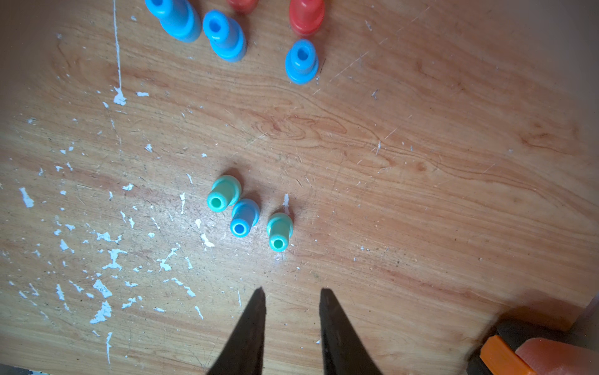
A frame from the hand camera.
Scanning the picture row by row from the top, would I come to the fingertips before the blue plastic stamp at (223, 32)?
No.
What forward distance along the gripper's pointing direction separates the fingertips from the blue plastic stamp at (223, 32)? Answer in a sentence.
Measured along the approach axis, the fingertips are short of the blue plastic stamp at (223, 32) by 10.1 cm.
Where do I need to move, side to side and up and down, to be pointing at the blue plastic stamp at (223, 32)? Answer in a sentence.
Centering the claw on the blue plastic stamp at (223, 32) means moving it 4.7 cm left and 10.9 cm up.
